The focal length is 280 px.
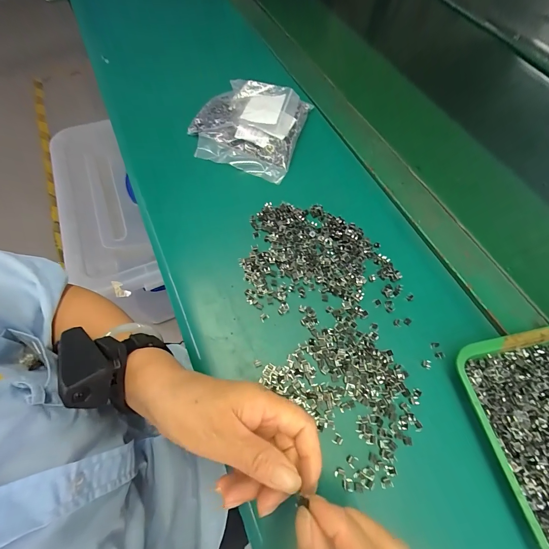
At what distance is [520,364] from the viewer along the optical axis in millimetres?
274

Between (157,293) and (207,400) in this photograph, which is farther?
(157,293)

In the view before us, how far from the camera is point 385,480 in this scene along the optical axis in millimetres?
236

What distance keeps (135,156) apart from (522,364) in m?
1.02

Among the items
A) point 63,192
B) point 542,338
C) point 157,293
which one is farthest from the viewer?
point 63,192

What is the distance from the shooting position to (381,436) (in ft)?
0.82

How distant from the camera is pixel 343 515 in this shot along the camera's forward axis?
161mm

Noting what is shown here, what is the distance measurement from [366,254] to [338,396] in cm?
16.1

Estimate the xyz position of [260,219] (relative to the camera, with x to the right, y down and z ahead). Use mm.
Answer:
(-18, -67, 347)

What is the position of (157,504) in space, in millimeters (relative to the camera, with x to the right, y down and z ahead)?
(-137, 269, 331)

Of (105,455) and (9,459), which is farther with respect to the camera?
(105,455)

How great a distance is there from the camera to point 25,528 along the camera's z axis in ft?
0.52

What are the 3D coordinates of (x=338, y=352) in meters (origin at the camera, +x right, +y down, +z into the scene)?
(0.063, 0.077, 0.280)

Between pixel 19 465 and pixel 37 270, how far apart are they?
0.568ft

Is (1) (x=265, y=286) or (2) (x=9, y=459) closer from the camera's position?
(2) (x=9, y=459)

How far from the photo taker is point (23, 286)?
0.26 metres

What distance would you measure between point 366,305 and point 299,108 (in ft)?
1.01

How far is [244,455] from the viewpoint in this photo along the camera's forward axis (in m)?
0.18

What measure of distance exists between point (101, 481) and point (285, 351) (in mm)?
175

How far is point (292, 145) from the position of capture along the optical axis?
39.5 centimetres

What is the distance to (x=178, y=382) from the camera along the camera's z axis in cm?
20.7

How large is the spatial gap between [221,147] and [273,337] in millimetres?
272

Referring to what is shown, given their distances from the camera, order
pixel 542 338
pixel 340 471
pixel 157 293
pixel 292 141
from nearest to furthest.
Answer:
pixel 340 471 < pixel 542 338 < pixel 292 141 < pixel 157 293
